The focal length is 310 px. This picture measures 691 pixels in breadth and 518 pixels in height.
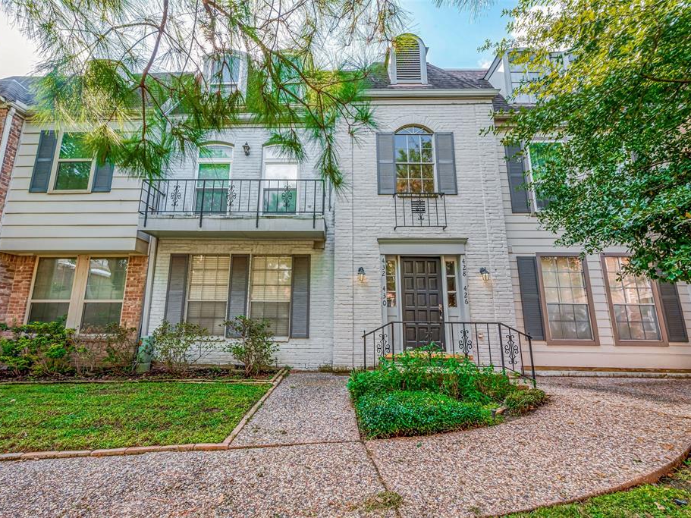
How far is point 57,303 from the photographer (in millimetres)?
6122

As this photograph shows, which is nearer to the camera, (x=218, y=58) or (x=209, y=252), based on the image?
(x=218, y=58)

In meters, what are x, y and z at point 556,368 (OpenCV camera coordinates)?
(4.07, 2.12, 6.17)

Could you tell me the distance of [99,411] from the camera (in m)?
3.49

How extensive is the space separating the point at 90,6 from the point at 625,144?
20.8 ft

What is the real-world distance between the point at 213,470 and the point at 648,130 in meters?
6.34

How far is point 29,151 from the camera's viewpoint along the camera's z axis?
6163 millimetres

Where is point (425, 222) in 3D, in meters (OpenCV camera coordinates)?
(1.62, -0.75, 6.41)

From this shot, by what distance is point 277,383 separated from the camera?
5031 millimetres

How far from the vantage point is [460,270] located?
20.4 ft

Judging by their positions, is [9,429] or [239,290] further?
[239,290]

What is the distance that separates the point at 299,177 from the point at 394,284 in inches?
126

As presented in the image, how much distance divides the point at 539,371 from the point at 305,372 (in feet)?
14.9

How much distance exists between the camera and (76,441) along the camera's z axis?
8.89 ft

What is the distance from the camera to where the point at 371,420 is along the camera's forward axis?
3.10 metres

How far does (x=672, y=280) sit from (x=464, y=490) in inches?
130

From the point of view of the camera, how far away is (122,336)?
221 inches

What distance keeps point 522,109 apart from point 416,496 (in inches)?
227

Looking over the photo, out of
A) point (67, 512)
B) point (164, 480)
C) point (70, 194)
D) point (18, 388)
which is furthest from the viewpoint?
point (70, 194)

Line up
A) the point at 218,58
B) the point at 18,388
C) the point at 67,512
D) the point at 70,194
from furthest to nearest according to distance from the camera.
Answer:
the point at 70,194
the point at 18,388
the point at 218,58
the point at 67,512

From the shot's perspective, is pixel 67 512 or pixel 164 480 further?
pixel 164 480

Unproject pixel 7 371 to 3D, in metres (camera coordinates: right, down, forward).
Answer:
(-6.35, 2.11, 5.40)

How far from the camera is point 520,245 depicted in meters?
6.66
